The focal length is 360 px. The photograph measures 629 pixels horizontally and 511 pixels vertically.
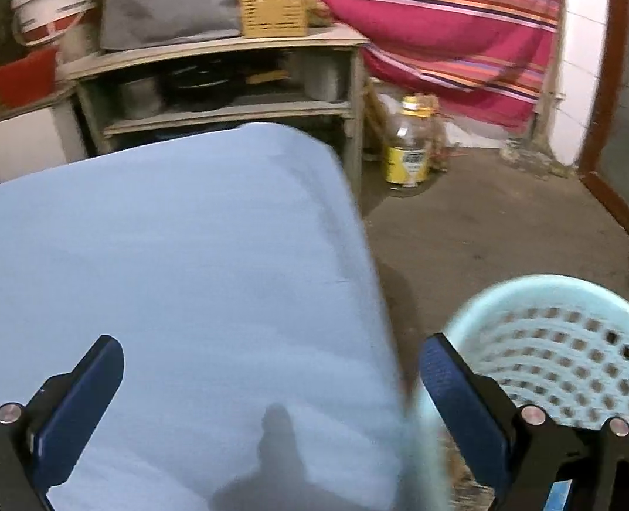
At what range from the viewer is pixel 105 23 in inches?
31.12

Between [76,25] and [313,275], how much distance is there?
1117mm

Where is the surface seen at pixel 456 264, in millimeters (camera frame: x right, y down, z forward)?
(410, 29, 985)

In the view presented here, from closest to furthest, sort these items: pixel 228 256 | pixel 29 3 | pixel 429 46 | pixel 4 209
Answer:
pixel 228 256 < pixel 4 209 < pixel 29 3 < pixel 429 46

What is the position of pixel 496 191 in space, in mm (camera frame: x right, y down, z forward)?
(712, -236, 1262)

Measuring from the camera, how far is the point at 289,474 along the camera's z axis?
0.165 meters

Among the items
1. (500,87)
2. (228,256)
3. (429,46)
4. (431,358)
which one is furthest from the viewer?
(500,87)

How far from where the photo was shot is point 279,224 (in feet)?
1.023

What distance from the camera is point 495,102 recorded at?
1287 mm

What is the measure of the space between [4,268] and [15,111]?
2.384 ft

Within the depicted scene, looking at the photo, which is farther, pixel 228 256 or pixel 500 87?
pixel 500 87

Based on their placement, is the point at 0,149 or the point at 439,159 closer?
the point at 0,149

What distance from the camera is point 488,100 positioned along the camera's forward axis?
1.283 m

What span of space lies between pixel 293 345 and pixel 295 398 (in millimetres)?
38

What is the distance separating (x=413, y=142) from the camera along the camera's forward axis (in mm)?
1127

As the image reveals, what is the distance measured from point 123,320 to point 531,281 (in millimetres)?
298

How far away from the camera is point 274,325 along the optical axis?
9.28 inches

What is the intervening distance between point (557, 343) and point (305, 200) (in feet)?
0.885

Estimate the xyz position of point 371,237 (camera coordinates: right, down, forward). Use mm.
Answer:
(171, -54, 1070)

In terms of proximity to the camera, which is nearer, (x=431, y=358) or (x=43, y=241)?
(x=431, y=358)

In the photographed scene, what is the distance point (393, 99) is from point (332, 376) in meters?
1.226

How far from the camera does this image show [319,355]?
0.219 metres

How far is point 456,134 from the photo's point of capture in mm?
1415
